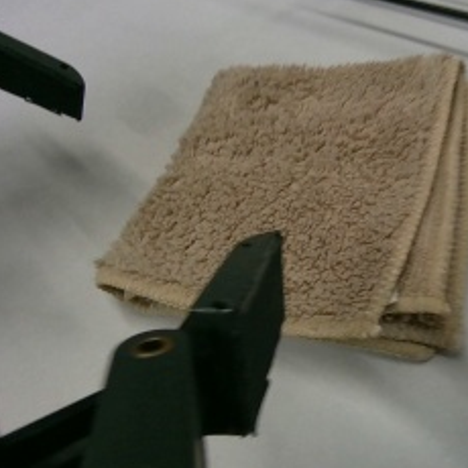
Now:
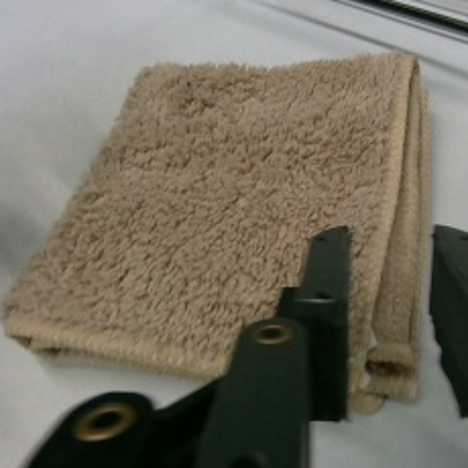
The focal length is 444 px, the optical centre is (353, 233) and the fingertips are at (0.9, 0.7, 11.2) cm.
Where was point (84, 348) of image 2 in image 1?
[147, 297]
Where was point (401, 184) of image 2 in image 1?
[437, 175]
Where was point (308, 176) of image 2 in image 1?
[355, 167]
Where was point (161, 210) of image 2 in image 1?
[225, 193]
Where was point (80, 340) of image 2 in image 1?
[145, 290]
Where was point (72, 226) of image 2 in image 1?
[152, 203]
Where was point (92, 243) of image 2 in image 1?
[168, 216]
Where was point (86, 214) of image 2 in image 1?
[165, 194]
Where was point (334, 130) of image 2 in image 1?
[381, 128]
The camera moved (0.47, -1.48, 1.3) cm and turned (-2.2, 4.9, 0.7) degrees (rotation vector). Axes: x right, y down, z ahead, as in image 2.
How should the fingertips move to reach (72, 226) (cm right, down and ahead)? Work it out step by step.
In image 1: (152, 203)
Lens distortion: small
Without the rotation = (152, 203) rotated by (2.2, -4.9, -0.7) degrees = (103, 187)
Shift in y = 187 - 226 = -39 px
Pixels from centre = 187 - 233 = -46 px
Depth = (focal length * move down - pixels from centre * move ahead) / shift = (444 * (-1.48) - (-46) * 1.3) / (-39) = (-657.12 - (-59.8)) / (-39) = -597.32 / (-39) = 15.3 cm
Right of the camera = (x - centre x) * depth / focal length = (72 - 353) * 15.3 / 444 = -9.7 cm
Down from the camera = (y - centre y) * depth / focal length = (226 - 233) * 15.3 / 444 = -0.2 cm
Offset = (right, down, depth) - fingertips = (-9.7, -0.2, 15.3) - (0.9, 0.7, 11.2) = (-10.6, -0.9, 4.1) cm
Would the fingertips close on that exact spot? no
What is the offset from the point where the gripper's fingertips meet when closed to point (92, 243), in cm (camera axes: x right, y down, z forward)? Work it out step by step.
In image 1: (168, 216)
Lens distortion: small
Without the rotation = (168, 216) rotated by (2.2, -4.9, -0.7) degrees = (121, 200)
Shift in y = 200 - 243 = -43 px
Pixels from centre = 200 - 233 = -33 px
Depth = (focal length * move down - pixels from centre * move ahead) / shift = (444 * (-1.48) - (-33) * 1.3) / (-43) = (-657.12 - (-42.9)) / (-43) = -614.22 / (-43) = 14.3 cm
Right of the camera = (x - centre x) * depth / focal length = (92 - 353) * 14.3 / 444 = -8.4 cm
Down from the camera = (y - centre y) * depth / focal length = (243 - 233) * 14.3 / 444 = 0.3 cm
Offset = (right, down, depth) - fingertips = (-8.4, 0.3, 14.3) - (0.9, 0.7, 11.2) = (-9.3, -0.4, 3.1) cm
Would the fingertips close on that exact spot? no
